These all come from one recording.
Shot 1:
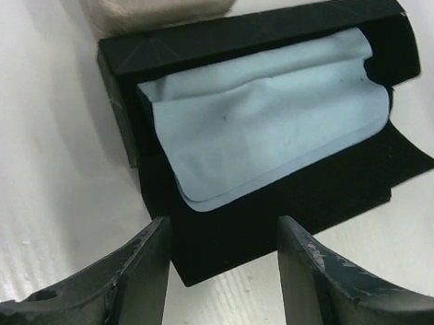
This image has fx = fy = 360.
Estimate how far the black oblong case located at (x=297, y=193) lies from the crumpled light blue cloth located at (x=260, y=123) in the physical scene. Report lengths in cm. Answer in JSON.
{"result_cm": 4.1}
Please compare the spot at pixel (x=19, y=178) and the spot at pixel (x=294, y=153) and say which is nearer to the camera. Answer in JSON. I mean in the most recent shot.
{"result": "spot at pixel (x=19, y=178)"}
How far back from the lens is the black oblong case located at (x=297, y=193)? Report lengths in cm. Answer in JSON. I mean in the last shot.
{"result_cm": 18.5}
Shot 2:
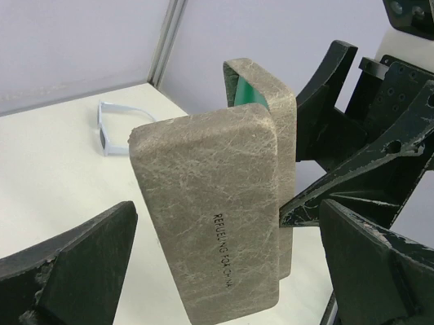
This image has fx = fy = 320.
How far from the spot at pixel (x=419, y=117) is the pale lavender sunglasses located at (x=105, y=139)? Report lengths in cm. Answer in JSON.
{"result_cm": 58.4}
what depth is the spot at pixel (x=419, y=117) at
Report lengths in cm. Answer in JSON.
{"result_cm": 17.2}
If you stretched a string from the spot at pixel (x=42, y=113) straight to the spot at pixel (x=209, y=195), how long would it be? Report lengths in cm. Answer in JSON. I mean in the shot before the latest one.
{"result_cm": 8.0}
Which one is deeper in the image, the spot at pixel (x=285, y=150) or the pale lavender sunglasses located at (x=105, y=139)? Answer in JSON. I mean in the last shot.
{"result": "pale lavender sunglasses located at (x=105, y=139)"}
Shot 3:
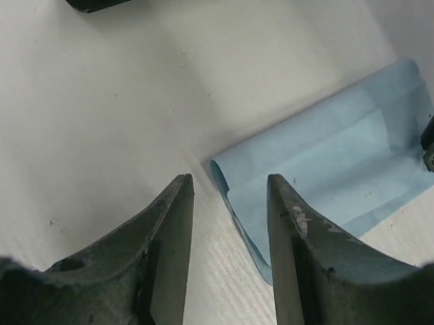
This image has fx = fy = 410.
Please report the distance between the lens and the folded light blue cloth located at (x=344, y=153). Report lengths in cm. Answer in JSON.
{"result_cm": 20.7}
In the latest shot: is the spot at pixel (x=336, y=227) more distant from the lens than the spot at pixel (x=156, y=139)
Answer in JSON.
{"result": false}
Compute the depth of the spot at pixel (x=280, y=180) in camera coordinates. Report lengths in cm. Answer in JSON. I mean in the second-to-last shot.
{"result_cm": 17.7}
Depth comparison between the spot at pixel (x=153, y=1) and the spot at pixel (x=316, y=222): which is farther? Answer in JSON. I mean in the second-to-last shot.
{"result": "spot at pixel (x=153, y=1)"}
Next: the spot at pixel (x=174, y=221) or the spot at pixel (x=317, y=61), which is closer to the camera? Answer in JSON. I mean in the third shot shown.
{"result": "spot at pixel (x=174, y=221)"}
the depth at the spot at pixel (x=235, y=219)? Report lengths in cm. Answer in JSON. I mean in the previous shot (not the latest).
{"result_cm": 16.4}
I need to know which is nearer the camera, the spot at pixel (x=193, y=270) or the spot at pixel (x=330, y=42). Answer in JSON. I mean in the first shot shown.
{"result": "spot at pixel (x=193, y=270)"}
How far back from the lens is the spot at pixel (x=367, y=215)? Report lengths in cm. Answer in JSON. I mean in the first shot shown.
{"result_cm": 20.8}
